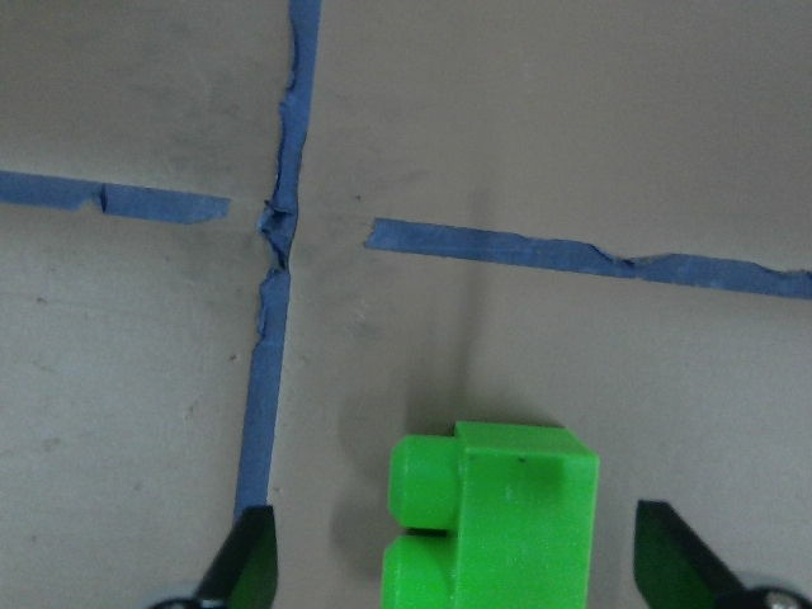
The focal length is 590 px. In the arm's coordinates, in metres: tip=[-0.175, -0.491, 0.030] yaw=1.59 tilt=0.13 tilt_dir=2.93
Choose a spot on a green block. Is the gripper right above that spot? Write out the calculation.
Green block: pixel (508, 520)
Going straight down, the gripper lands at: (451, 514)
Gap right in the image: about 0.016 m
Gap up in the image: about -0.002 m
Image right, in the arm's axes = (cos(yaw), sin(yaw)) = (cos(1.59), sin(1.59)) = (-0.019, 1.000)
Image up, in the arm's axes = (-sin(yaw), cos(yaw)) = (-1.000, -0.019)
Move = gap right * image right + gap up * image up = 0.016 * (-0.019, 1.000) + (-0.002) * (-1.000, -0.019) = (0.002, 0.016) m
New position = tip + move = (-0.175, -0.491) + (0.002, 0.016) = (-0.173, -0.475) m
Distance to move = sqrt(0.002^2 + 0.016^2) = 0.016 m
Lined up (within 0.02 m)? 0.016 < 0.02, so yes
